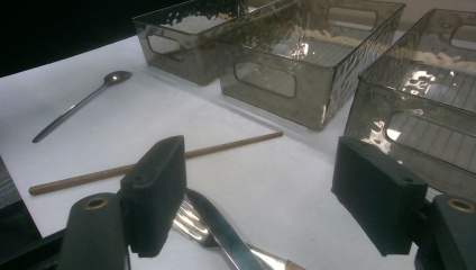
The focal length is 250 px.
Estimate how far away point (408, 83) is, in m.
0.334
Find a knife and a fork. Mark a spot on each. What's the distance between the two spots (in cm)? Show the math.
Knife: at (231, 248), depth ≈ 16.8 cm
Fork: at (189, 224), depth ≈ 19.5 cm
Difference across the image ≈ 3.5 cm
Depth difference = 19.5 − 16.8 = 2.7 cm
Total distance = √(difference across the image² + depth difference²) = √(3.5² + 2.7²) = 4.4 cm
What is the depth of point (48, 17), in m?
0.540
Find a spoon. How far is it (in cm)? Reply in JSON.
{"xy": [118, 75], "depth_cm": 39.7}
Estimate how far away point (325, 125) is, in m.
0.272
